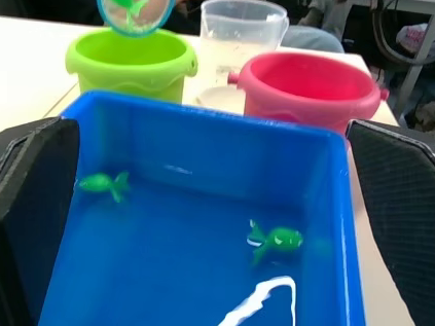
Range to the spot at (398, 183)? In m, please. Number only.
0.079

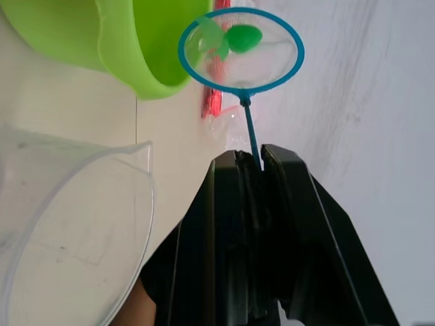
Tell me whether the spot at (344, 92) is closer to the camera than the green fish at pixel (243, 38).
No

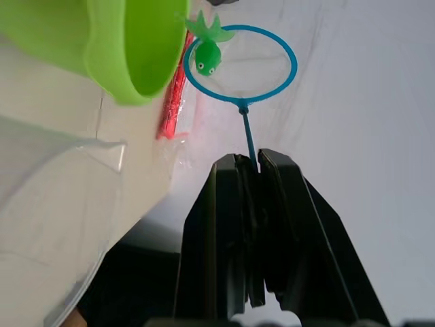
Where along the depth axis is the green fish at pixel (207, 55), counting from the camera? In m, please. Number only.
0.169

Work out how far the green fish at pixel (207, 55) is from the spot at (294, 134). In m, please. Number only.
0.537

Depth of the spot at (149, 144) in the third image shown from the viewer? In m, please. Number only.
0.491

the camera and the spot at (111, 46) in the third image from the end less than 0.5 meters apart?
Yes

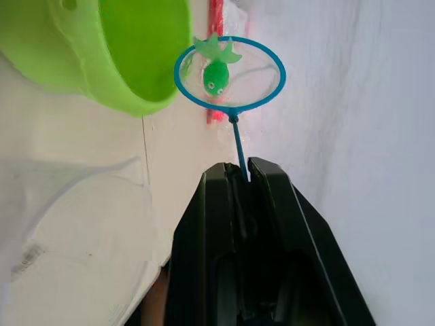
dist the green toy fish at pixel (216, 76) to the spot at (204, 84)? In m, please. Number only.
0.009

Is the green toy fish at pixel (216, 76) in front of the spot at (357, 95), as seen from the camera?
Yes

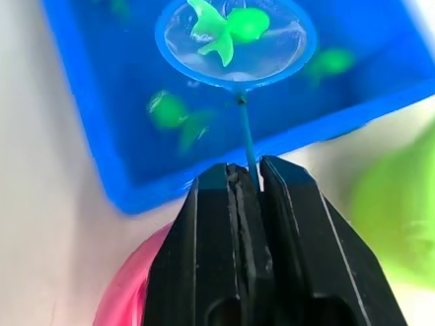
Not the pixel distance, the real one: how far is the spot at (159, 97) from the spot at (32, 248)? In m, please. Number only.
0.116

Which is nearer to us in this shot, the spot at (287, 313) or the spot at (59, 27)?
spot at (287, 313)

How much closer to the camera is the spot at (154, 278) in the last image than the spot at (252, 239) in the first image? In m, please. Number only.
0.212

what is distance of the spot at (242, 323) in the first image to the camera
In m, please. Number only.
0.226

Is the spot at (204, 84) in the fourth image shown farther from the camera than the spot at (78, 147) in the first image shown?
Yes

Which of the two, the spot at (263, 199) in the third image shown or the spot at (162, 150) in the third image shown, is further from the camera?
spot at (162, 150) in the third image shown

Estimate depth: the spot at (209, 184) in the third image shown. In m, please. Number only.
0.074

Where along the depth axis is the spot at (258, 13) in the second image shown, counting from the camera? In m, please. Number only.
0.187

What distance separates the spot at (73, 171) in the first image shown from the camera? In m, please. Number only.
0.091

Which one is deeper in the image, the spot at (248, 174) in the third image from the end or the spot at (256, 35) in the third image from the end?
spot at (256, 35) in the third image from the end

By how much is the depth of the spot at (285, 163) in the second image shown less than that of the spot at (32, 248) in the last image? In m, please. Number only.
0.161

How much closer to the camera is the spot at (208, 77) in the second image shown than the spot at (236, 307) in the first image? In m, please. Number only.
0.062

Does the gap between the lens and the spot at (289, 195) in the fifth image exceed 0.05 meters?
Yes

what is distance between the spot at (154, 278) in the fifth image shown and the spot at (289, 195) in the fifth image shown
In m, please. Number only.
0.027

